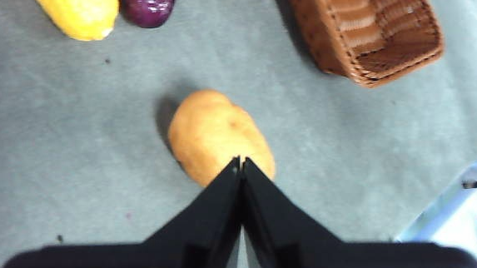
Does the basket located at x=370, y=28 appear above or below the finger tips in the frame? In the frame, the basket located at x=370, y=28 is above the finger tips.
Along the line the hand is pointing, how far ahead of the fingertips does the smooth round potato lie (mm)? That'd be 114mm.
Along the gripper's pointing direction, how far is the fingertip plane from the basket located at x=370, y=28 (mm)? Looks like 362mm.
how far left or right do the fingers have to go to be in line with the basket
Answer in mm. That's 164mm to the right.
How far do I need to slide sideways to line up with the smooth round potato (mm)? My estimate is 20mm to the left.
